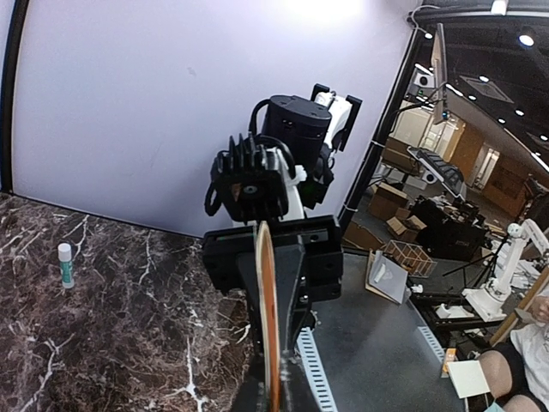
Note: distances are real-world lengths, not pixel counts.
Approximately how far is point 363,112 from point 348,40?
193mm

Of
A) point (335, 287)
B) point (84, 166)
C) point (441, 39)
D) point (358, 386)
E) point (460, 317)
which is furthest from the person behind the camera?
point (460, 317)

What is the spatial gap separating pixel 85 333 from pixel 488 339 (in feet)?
8.429

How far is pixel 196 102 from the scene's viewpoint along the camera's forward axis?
2.141 feet

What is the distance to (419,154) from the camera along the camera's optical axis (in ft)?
2.186

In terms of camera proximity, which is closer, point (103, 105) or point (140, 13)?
point (140, 13)

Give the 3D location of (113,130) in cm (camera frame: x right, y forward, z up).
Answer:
(-38.1, 64.7, 19.1)

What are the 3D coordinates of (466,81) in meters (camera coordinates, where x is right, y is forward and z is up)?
(3.286, 3.793, 2.067)

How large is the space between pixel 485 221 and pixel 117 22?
14.156ft

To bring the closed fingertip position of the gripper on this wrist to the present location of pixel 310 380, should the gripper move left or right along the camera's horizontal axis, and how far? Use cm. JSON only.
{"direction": "right", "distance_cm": 7.4}

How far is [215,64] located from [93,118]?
33.1 centimetres

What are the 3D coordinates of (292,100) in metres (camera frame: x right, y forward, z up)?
(0.022, 0.251, 0.095)

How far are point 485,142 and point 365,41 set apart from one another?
16.823 feet

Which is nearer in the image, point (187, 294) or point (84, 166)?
point (187, 294)

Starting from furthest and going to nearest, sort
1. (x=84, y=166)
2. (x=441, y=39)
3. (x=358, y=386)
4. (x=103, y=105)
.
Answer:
(x=84, y=166)
(x=103, y=105)
(x=441, y=39)
(x=358, y=386)

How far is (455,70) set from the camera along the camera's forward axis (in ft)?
12.369

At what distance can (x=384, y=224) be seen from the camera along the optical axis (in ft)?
11.560

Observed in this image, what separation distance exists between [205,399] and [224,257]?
306 millimetres

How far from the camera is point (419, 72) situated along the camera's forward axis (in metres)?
0.663

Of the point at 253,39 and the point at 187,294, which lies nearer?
the point at 187,294

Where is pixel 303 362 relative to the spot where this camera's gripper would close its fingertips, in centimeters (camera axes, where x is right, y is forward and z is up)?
(6.3, 38.9, -22.7)

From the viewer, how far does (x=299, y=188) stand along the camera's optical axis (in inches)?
12.10

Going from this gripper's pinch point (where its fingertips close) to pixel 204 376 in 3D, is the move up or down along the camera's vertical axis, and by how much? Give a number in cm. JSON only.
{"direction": "down", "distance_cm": 21.0}

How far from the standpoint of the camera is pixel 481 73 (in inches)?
141.62

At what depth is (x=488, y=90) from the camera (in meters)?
3.731

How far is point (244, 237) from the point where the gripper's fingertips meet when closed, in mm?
121

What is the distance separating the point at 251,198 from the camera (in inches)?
6.31
